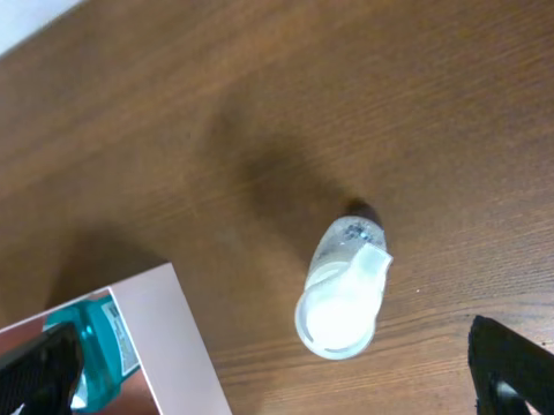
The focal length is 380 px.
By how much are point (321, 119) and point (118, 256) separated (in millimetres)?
250

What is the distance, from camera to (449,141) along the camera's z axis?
30.0 cm

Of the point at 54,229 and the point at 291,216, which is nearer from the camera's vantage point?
the point at 291,216

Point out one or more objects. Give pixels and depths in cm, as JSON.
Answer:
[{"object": "white bottle", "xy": [343, 302], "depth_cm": 16.6}]

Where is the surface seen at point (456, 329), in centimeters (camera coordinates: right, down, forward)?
(14.6, 9.9, 31.0)

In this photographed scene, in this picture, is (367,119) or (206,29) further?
(206,29)

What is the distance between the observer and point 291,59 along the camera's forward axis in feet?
1.069

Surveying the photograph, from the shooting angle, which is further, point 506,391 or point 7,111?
point 7,111

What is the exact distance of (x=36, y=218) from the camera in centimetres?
41.3

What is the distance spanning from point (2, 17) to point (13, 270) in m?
0.280

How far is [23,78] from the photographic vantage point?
0.402 m

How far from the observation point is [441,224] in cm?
30.6

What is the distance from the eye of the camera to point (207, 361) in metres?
0.363

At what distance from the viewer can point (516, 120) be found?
11.31 inches

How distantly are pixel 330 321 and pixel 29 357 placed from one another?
0.123 m

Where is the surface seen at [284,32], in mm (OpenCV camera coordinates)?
(6, -152, 325)

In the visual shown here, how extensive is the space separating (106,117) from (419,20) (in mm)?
304

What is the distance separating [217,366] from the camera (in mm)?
368
